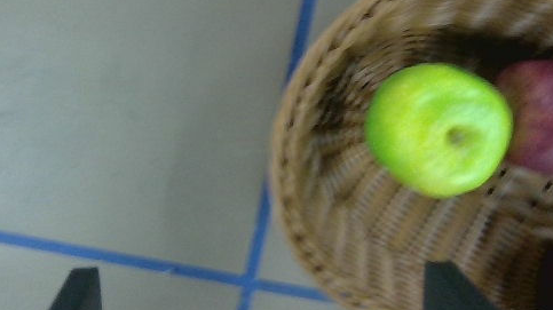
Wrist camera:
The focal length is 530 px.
> Which way should you move, and how far in each direction, so you point directly at the green apple near (x=440, y=122) (inches)?
right: 4.4 inches, up: 0.8 inches
> How much reach is still needed along the approach axis to get level with the green apple near (x=440, y=122) (inches)?
approximately 5.7 inches
